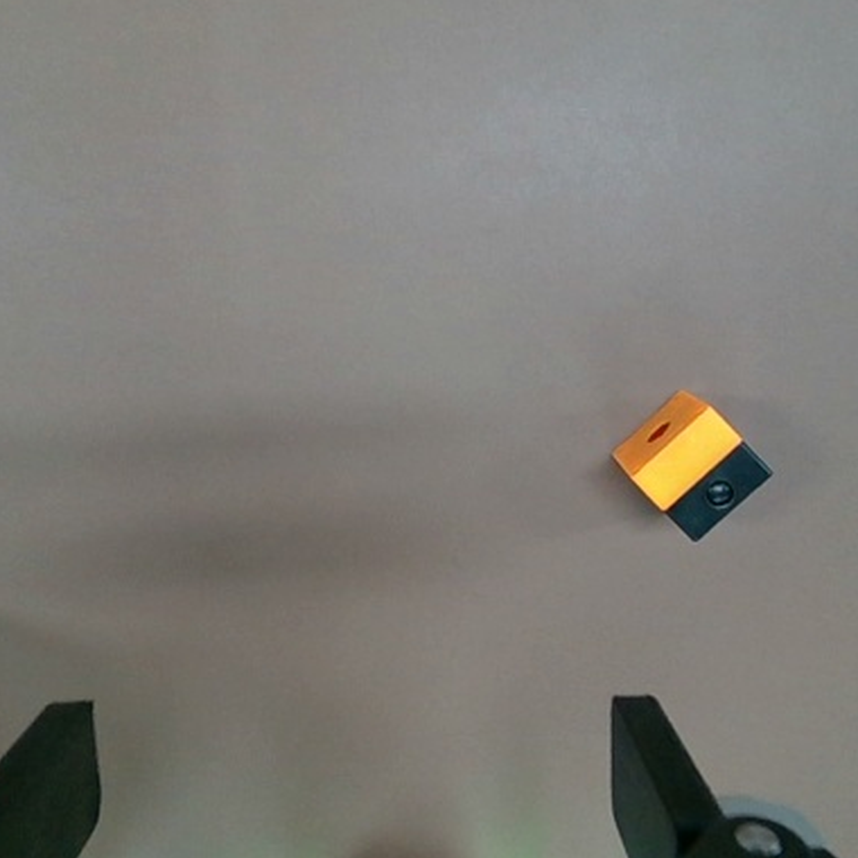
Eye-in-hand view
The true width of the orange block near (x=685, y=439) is 70 mm.
